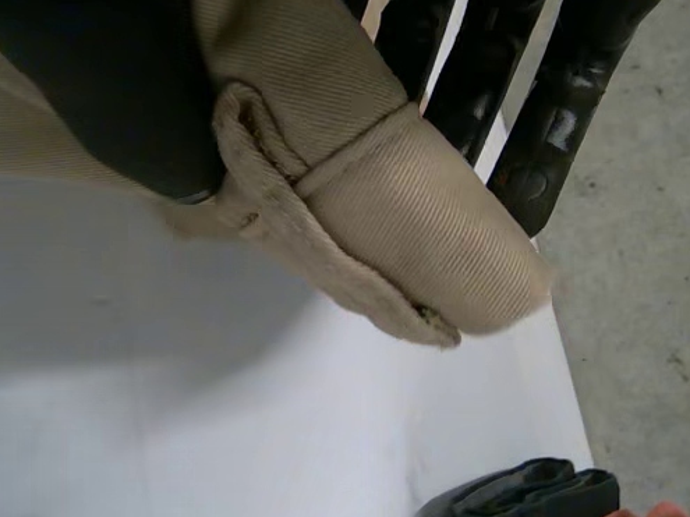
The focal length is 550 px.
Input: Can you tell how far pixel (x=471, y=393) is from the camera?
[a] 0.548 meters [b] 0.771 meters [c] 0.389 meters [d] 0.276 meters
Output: c
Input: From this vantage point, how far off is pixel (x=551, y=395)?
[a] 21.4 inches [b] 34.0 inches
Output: a
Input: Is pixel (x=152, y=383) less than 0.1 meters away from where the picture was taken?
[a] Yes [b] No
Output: b
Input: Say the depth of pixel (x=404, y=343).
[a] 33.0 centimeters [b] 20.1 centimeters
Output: a
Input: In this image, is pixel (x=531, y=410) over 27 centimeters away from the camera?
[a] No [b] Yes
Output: b
